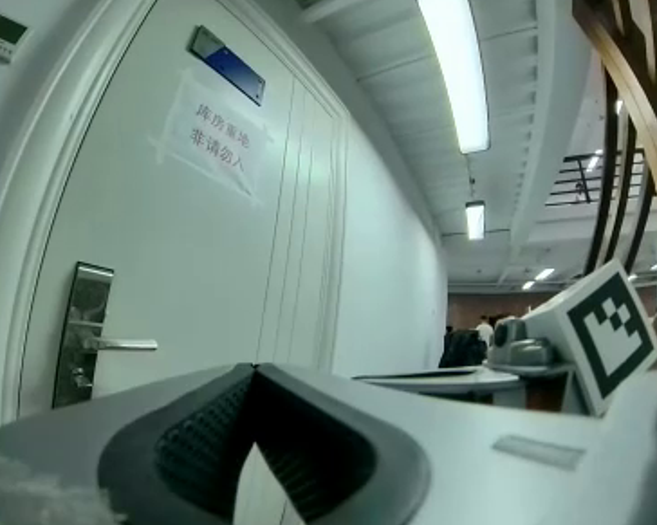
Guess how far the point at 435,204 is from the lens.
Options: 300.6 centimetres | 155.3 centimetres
300.6 centimetres
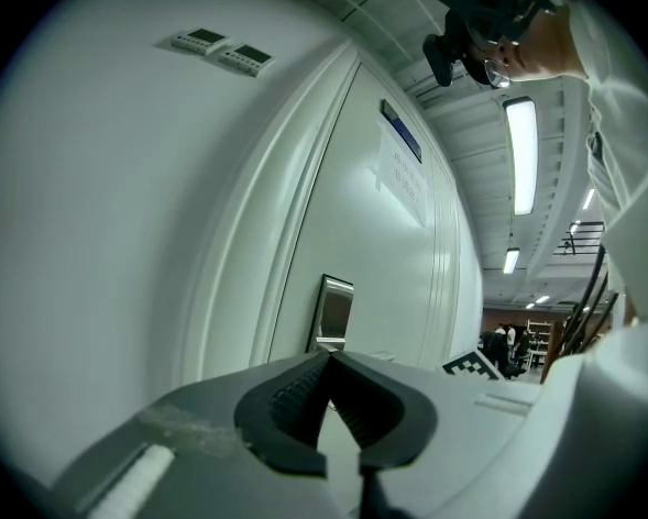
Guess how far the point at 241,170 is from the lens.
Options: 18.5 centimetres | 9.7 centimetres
18.5 centimetres
